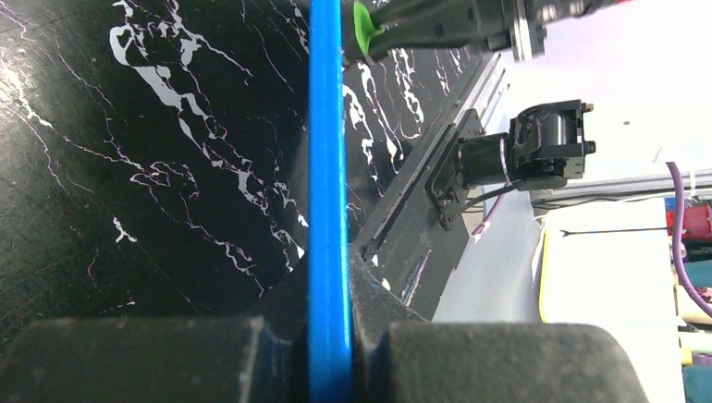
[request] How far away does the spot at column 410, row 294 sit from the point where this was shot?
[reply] It's 40.5 centimeters away.
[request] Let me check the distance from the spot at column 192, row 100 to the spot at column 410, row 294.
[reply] Estimated: 27.5 centimeters.
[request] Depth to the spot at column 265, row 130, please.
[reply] Roughly 27.7 centimeters from the viewpoint.
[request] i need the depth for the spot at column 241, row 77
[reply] Around 26.4 centimeters.
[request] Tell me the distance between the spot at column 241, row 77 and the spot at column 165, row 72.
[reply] Roughly 5.4 centimeters.
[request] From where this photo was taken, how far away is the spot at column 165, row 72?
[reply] Somewhere near 22.1 centimeters.
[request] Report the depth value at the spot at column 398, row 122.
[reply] Around 42.3 centimeters.
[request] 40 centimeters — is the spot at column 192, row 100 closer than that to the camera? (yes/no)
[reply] Yes.
